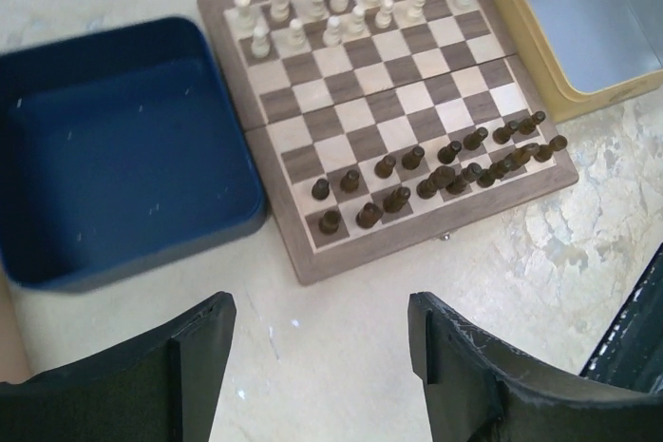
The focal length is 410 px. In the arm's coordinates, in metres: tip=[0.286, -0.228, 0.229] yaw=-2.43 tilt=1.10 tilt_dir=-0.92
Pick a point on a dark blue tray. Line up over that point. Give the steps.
Dark blue tray: pixel (119, 176)
Spot straight below the gripper: (307, 324)
Error right in the image ~ -0.168 m
Error up in the image ~ 0.124 m
Image right, in the arm's axes = (cos(yaw), sin(yaw)) = (cos(-2.43), sin(-2.43)) = (-0.757, -0.653)
Image up, in the arm's axes = (-sin(yaw), cos(yaw)) = (0.653, -0.757)
Move = error right * image right + error up * image up = -0.168 * (-0.757, -0.653) + 0.124 * (0.653, -0.757) = (0.208, 0.016) m
Goal = tip + move = (0.286, -0.228) + (0.208, 0.016) = (0.494, -0.212) m
Length of the move = sqrt(0.208**2 + 0.016**2) = 0.209 m
Lined up before the move (within 0.02 m)? 0.209 >= 0.02, so no
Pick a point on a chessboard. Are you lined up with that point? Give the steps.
Chessboard: pixel (421, 80)
Spot straight below the gripper: (307, 324)
Error right in the image ~ 0.102 m
Error up in the image ~ 0.228 m
Image right, in the arm's axes = (cos(yaw), sin(yaw)) = (cos(-2.43), sin(-2.43)) = (-0.757, -0.653)
Image up, in the arm's axes = (-sin(yaw), cos(yaw)) = (0.653, -0.757)
Move = error right * image right + error up * image up = 0.102 * (-0.757, -0.653) + 0.228 * (0.653, -0.757) = (0.072, -0.239) m
Goal = tip + move = (0.286, -0.228) + (0.072, -0.239) = (0.358, -0.467) m
Length of the move = sqrt(0.072**2 + (-0.239)**2) = 0.250 m
Lined up (within 0.02 m)? 0.250 >= 0.02, so no
